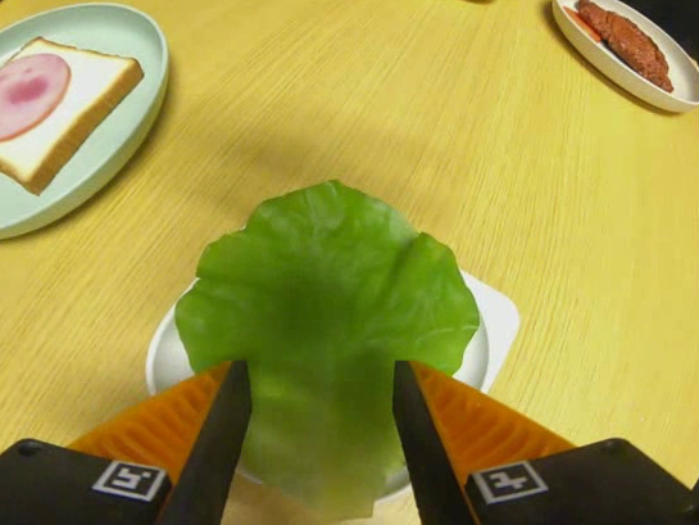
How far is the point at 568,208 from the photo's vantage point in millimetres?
238

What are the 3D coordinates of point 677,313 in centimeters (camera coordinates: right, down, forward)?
(22.1, 5.1, 22.0)

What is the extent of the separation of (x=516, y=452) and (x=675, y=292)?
8.86 inches

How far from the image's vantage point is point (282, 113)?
0.24 meters

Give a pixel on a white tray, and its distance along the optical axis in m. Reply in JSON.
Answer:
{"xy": [495, 322], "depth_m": 0.199}

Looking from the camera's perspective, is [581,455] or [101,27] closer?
[581,455]

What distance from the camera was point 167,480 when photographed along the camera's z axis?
0.250ft

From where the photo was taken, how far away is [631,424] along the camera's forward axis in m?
0.19

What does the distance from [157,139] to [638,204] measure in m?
0.33

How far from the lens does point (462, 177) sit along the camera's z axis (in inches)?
9.24

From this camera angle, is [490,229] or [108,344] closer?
[108,344]

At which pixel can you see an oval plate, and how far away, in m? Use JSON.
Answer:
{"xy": [593, 53], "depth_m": 0.281}

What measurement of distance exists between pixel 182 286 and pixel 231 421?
97 mm

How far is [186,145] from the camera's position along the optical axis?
223 mm

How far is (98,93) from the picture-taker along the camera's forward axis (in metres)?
0.20

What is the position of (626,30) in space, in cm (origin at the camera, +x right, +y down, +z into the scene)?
(29.3, -25.7, 29.7)

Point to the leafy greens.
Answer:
[328, 315]

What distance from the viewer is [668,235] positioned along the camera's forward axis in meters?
0.24

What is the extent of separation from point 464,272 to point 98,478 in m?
0.18

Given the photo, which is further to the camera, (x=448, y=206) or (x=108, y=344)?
(x=448, y=206)
